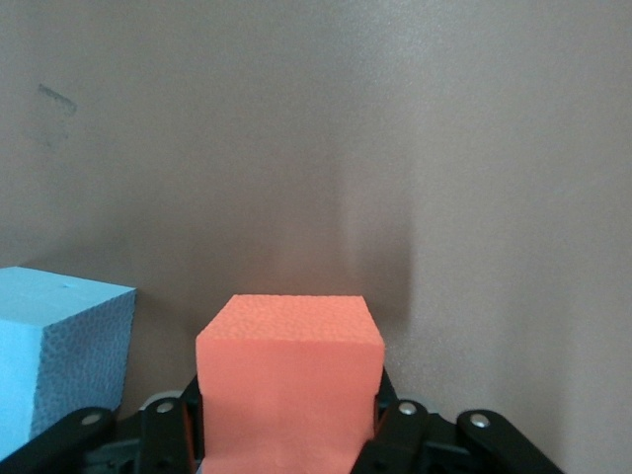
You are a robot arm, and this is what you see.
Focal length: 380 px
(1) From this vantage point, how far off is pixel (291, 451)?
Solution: 4.7 inches
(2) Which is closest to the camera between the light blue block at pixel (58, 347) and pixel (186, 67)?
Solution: The light blue block at pixel (58, 347)
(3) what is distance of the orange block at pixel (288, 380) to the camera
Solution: 4.5 inches
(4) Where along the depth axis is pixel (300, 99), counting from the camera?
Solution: 6.7 inches
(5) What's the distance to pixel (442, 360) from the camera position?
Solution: 7.0 inches
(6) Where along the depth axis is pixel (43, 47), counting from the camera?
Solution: 6.8 inches
